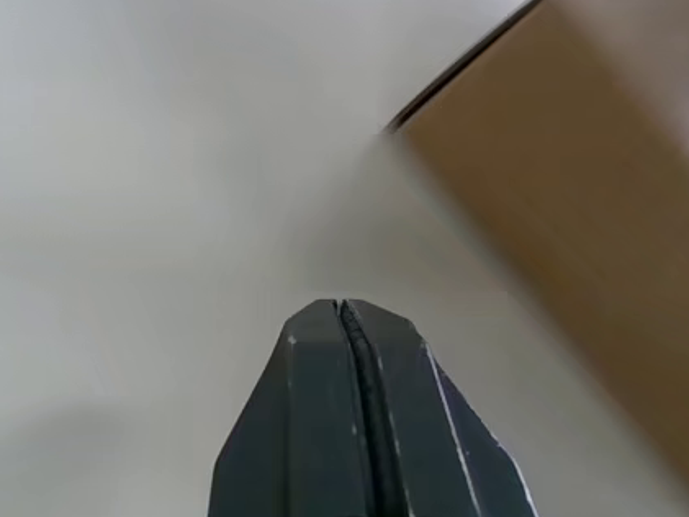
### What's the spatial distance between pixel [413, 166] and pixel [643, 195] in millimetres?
Roughly 53 millimetres

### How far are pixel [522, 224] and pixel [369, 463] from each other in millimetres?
Roughly 101 millimetres

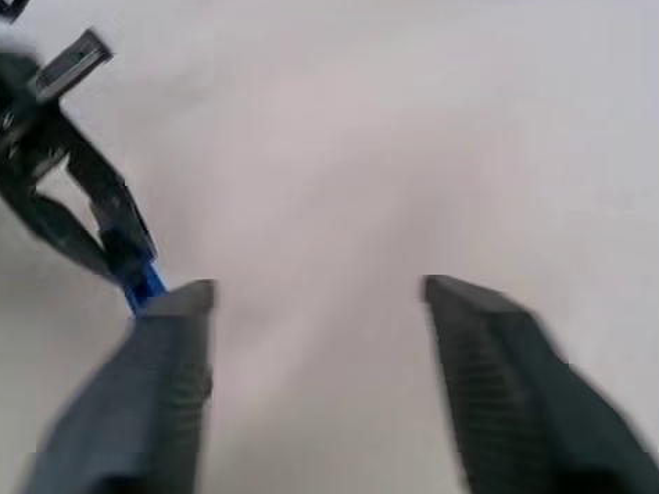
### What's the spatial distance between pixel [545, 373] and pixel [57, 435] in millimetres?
Roughly 60 millimetres

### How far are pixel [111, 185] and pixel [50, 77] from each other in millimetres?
Roughly 50 millimetres

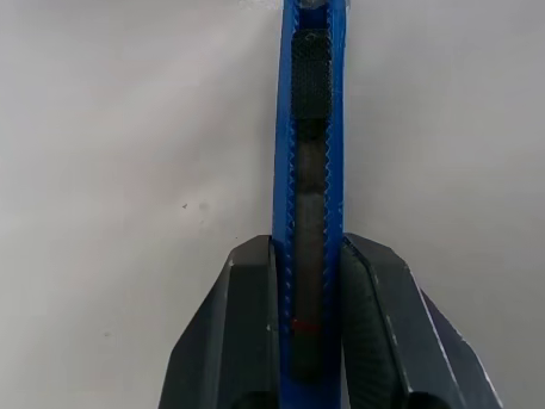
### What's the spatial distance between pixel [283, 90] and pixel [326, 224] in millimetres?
Roughly 32 millimetres

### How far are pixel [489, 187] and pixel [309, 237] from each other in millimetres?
Roughly 41 millimetres

